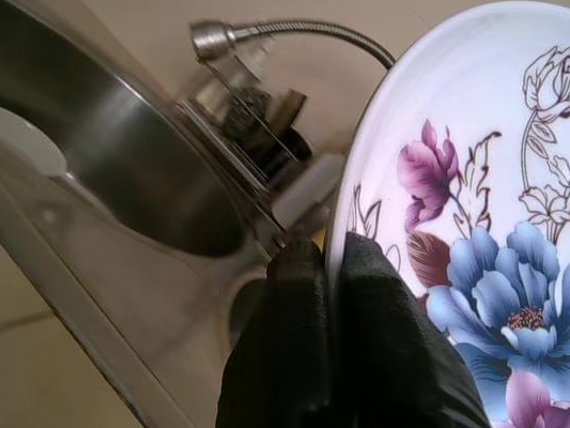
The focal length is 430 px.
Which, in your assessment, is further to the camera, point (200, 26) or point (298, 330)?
point (200, 26)

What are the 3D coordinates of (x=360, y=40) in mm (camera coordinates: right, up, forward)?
(83, 191, 478)

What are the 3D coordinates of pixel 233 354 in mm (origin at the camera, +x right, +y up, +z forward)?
(-8, -22, 67)

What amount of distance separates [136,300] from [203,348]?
0.144ft

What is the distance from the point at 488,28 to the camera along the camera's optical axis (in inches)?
4.90

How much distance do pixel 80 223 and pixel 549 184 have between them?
0.22 metres

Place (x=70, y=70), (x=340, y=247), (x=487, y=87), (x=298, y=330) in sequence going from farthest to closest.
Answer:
(x=70, y=70) > (x=487, y=87) > (x=340, y=247) > (x=298, y=330)

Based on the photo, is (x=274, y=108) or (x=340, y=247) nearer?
(x=340, y=247)

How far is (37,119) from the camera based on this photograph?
0.53 metres

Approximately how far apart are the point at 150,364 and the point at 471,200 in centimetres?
14.2

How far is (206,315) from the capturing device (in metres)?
0.26

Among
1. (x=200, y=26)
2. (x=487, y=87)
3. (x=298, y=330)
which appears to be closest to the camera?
(x=298, y=330)

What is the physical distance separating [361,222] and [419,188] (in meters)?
0.03

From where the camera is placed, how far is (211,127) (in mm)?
604

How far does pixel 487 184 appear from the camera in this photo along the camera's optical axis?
0.14 metres

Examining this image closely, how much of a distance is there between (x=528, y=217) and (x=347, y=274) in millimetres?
99

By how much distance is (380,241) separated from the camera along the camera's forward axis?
0.382ft

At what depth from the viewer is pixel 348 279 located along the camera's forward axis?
0.08 meters

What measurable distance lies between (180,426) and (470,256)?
123 millimetres

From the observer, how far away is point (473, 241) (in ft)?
0.44

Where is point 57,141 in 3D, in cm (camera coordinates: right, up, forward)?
(-28.5, 9.0, 54.3)

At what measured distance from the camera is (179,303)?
0.24 meters

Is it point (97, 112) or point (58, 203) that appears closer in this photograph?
point (58, 203)
